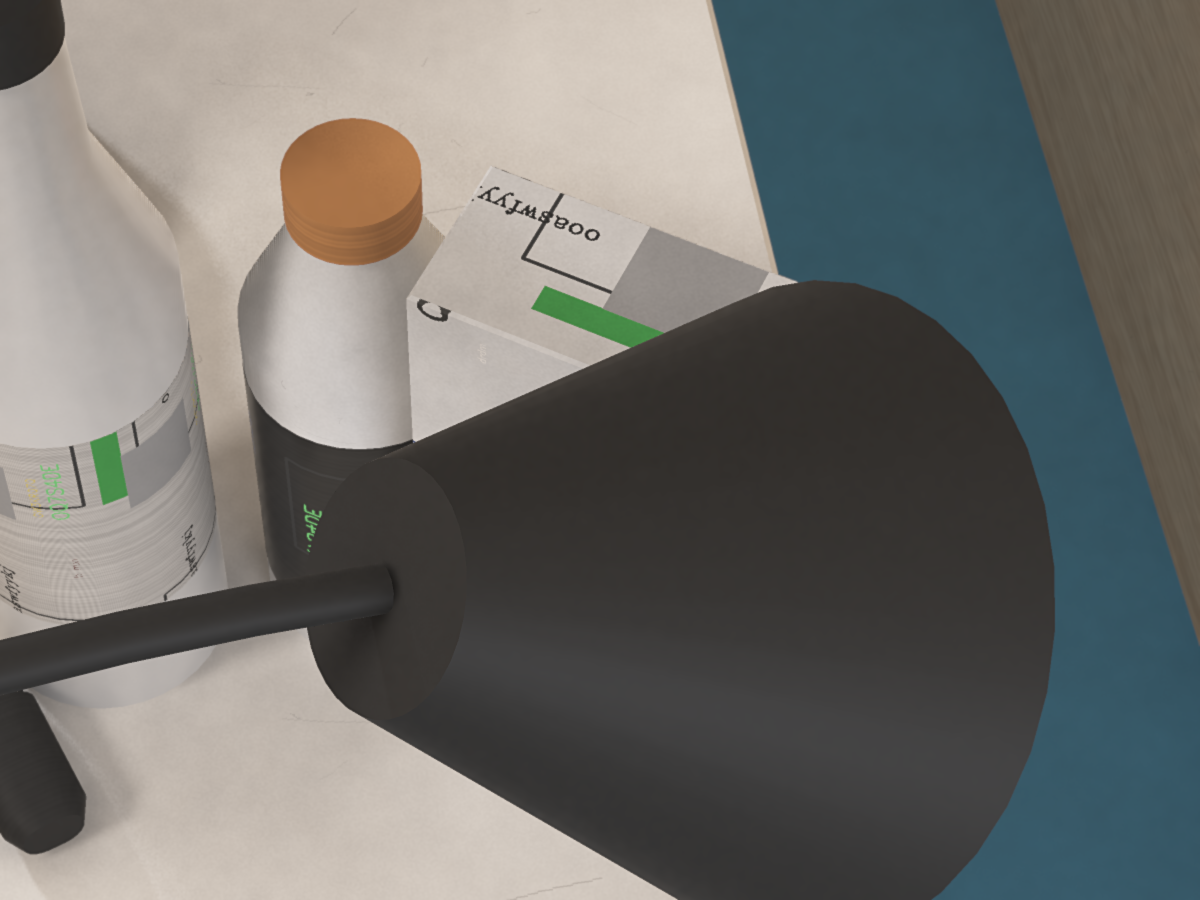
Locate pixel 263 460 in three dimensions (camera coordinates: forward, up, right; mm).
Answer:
(690, -2, -79)

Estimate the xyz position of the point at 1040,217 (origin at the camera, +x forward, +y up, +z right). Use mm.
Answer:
(1717, 135, 257)

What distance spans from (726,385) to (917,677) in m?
0.06

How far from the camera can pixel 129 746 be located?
72.5cm

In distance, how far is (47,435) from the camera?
63.2 cm

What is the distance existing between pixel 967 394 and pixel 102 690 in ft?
1.03

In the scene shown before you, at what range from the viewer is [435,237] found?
2.134 feet

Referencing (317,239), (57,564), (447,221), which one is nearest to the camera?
(317,239)

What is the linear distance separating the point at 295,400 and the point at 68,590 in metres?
0.08

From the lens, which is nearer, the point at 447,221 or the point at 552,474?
the point at 552,474

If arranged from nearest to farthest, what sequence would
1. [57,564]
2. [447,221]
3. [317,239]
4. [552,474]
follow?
1. [552,474]
2. [317,239]
3. [57,564]
4. [447,221]

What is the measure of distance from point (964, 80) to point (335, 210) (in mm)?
1200

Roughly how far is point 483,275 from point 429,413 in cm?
4.1

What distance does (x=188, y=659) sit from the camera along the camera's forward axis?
2.397 feet

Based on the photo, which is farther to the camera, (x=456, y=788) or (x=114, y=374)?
(x=456, y=788)

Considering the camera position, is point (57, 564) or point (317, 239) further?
point (57, 564)

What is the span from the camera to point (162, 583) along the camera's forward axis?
0.70 metres

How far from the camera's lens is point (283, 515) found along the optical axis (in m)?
0.70

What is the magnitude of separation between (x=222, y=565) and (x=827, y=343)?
11.30 inches

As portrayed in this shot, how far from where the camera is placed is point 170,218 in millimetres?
818

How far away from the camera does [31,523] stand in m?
0.66

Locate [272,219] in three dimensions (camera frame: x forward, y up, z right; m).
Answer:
(0.819, 0.064, -0.091)

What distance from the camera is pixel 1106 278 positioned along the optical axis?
1.65m
